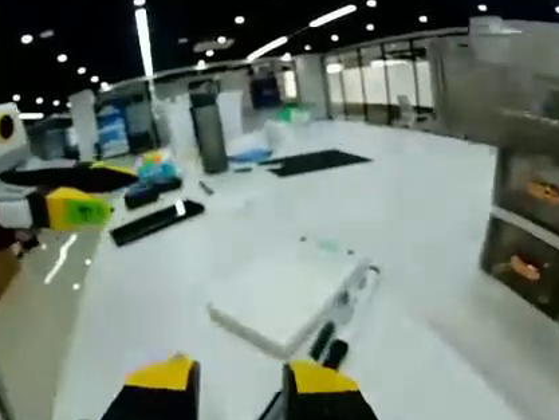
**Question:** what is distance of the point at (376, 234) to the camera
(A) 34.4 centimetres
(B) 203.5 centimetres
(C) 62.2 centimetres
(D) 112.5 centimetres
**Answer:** A

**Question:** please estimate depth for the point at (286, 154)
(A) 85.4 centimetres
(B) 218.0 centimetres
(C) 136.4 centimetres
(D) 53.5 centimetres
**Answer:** A

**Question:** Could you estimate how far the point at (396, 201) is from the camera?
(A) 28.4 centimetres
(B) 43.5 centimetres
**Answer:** B

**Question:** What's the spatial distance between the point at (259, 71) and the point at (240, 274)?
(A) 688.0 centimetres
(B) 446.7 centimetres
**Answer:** A

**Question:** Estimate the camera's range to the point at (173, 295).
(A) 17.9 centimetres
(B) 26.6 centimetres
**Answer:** B

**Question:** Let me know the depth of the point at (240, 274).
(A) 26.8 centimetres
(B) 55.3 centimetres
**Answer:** A

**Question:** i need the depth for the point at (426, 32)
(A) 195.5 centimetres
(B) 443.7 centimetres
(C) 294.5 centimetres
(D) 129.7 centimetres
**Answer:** B

